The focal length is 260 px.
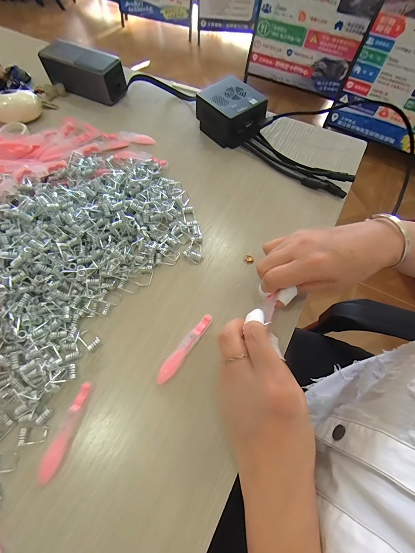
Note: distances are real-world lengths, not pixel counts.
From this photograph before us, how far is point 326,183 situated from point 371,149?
4.245ft

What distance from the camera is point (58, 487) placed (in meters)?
0.21

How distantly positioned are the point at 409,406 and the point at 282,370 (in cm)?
11.0

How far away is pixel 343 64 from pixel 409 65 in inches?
14.08

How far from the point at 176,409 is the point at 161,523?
82mm

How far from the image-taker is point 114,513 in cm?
21.0

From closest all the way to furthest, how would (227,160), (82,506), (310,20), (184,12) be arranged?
(82,506)
(227,160)
(310,20)
(184,12)

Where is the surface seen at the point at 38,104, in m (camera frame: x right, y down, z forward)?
(-0.265, -0.269, 0.409)

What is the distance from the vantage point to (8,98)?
0.40 meters

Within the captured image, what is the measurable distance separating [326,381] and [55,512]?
33.1 centimetres

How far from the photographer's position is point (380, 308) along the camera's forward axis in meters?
0.41

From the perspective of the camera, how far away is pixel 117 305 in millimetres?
282

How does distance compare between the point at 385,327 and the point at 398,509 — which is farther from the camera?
the point at 385,327

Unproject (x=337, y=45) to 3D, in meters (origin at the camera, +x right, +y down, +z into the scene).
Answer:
(0.660, -1.178, 1.330)

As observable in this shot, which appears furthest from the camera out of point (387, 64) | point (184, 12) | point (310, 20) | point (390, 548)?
point (184, 12)

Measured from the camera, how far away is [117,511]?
211mm

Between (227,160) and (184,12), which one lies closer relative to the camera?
(227,160)

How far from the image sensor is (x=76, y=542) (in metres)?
0.20

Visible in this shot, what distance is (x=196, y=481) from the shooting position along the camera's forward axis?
21.9 centimetres

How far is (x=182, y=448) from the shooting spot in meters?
0.23

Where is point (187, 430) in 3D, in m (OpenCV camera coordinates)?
(-0.018, 0.139, 0.235)

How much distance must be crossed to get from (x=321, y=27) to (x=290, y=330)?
1758 mm

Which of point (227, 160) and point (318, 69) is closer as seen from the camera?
point (227, 160)
